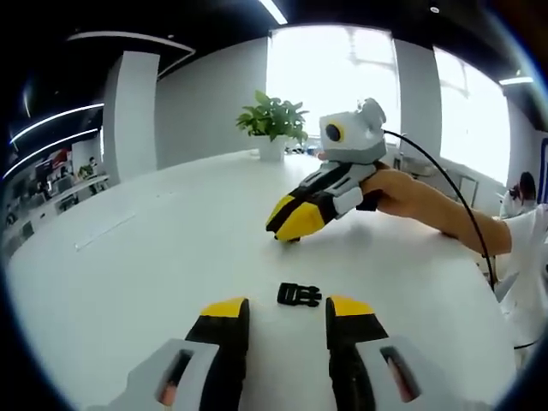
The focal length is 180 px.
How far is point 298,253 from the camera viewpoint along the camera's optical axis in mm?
186

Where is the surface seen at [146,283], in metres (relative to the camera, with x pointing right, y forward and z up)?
(-0.129, 0.128, -0.065)

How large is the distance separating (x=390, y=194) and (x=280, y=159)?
29.14 inches

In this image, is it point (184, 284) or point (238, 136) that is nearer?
point (184, 284)

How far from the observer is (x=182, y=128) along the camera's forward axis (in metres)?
2.59

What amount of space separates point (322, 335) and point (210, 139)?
9.878 ft

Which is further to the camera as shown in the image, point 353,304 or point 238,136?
point 238,136

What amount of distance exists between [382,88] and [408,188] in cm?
237.3

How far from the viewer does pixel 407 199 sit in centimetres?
18.7

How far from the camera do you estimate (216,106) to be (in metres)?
2.30

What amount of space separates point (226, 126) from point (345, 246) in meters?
2.75

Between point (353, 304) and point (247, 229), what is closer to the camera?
point (353, 304)

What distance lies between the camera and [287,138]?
0.85m

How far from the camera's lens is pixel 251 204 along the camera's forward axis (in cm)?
31.1

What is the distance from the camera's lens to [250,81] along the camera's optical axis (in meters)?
2.03

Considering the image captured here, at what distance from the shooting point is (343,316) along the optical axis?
0.252 ft

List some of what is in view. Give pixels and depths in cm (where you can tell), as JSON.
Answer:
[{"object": "potted plant", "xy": [272, 128], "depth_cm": 79.8}, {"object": "black cable", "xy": [463, 200]}, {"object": "white table", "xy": [154, 257], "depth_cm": 16.6}]

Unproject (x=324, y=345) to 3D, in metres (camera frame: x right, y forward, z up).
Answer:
(0.027, 0.091, -0.082)
